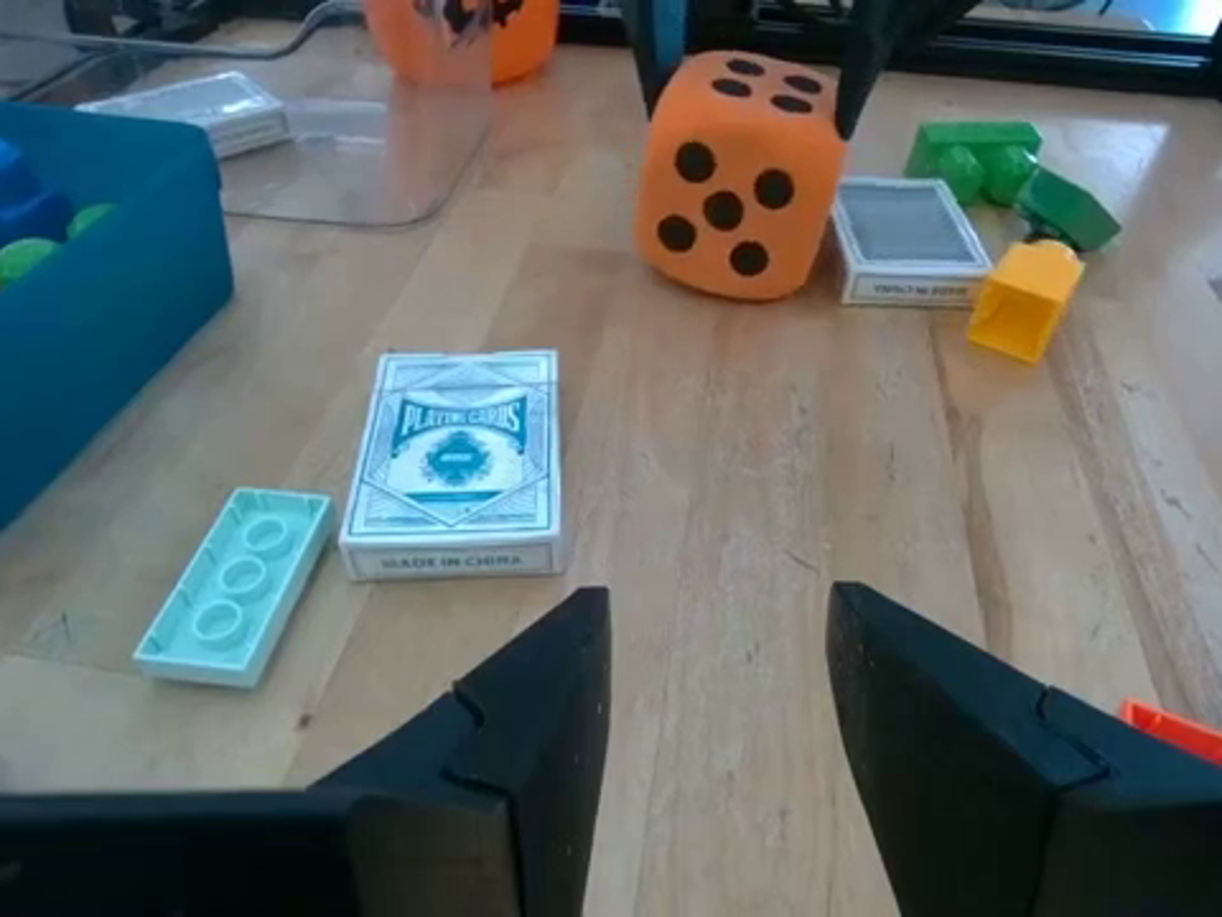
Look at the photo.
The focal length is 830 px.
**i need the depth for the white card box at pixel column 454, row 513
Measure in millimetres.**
Around 251 mm.

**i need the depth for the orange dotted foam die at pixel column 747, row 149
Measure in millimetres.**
Around 320 mm.

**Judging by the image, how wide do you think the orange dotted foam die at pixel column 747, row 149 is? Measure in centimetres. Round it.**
Just about 8 cm.

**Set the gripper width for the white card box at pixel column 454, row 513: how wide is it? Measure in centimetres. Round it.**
About 6 cm, judging by the image.

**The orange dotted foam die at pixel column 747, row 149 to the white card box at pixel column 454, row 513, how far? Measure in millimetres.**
182 mm

